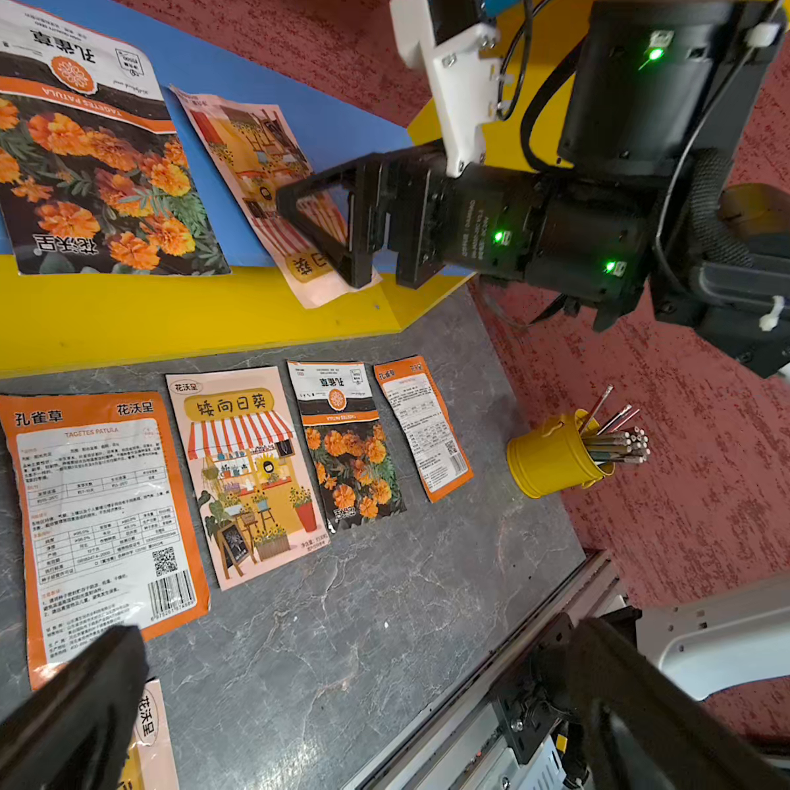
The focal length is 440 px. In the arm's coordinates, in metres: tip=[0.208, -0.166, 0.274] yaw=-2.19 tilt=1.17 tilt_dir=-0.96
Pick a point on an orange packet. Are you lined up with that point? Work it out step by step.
Orange packet: at (104, 521)
Going straight down, the gripper lands at: (85, 683)
Offset right in the image ~ -0.016 m (measured in the arm's xy plane; from this camera angle, the point appears right of the landing spot)
Offset up in the image ~ 0.089 m
Image right, in the arm's axes = (cos(yaw), sin(yaw)) = (cos(-2.19), sin(-2.19)) = (-0.580, -0.814)
Image up, in the arm's axes = (-sin(yaw), cos(yaw)) = (0.814, -0.580)
Move = offset right * image right + offset up * image up = -0.016 * (-0.580, -0.814) + 0.089 * (0.814, -0.580) = (0.082, -0.039) m
Goal = tip + move = (0.208, -0.166) + (0.082, -0.039) = (0.290, -0.205) m
Length of the move = sqrt(0.082**2 + (-0.039)**2) = 0.091 m
Lined up (within 0.02 m)? 0.091 >= 0.02, so no
